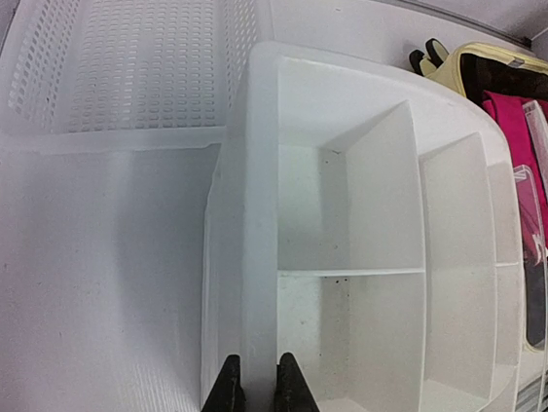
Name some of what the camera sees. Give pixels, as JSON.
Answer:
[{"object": "white mesh basket", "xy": [135, 56]}]

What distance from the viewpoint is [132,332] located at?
294 mm

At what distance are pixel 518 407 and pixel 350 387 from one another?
50.3cm

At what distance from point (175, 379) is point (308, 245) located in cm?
23.5

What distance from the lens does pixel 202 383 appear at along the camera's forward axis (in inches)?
11.57

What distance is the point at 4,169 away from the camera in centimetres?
28.7

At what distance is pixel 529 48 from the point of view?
24.62 inches

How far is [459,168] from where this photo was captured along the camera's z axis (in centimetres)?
14.9

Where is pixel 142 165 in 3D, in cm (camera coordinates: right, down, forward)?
(-13.8, -4.3, 32.9)

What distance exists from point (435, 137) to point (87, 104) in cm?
34.9

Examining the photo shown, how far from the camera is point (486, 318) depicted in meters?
0.14

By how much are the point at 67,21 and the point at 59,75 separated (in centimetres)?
7.6

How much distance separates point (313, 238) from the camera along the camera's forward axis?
16.3 cm

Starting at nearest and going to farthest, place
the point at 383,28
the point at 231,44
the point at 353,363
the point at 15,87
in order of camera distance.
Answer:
1. the point at 353,363
2. the point at 15,87
3. the point at 231,44
4. the point at 383,28

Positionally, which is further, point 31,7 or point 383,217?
point 31,7

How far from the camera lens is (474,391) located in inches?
5.38

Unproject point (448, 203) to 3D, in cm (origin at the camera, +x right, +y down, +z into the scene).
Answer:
(9.1, -0.1, 15.8)

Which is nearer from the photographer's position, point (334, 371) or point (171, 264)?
point (334, 371)
